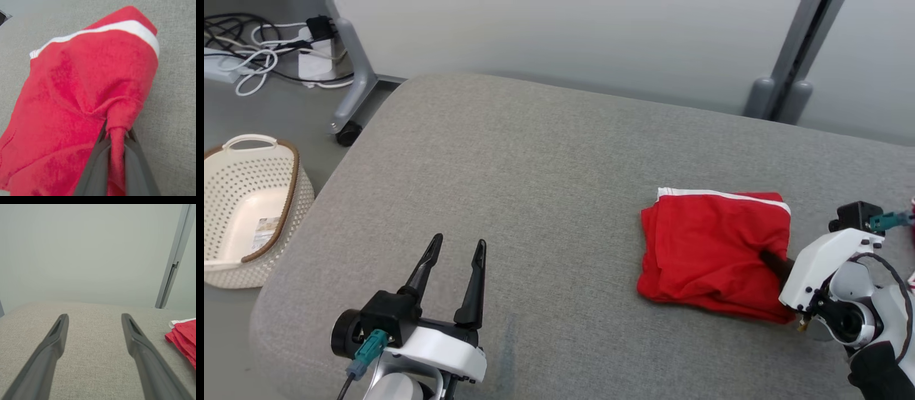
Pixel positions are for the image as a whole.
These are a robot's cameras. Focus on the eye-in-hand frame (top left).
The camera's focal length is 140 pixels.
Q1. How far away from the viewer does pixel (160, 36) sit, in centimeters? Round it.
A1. ~15 cm

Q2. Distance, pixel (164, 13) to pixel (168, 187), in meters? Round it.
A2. ~0.19 m

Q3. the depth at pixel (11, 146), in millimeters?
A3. ~162 mm

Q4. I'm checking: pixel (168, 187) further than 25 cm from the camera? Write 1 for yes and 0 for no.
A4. 0

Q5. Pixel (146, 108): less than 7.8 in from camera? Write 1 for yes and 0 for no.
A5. 1

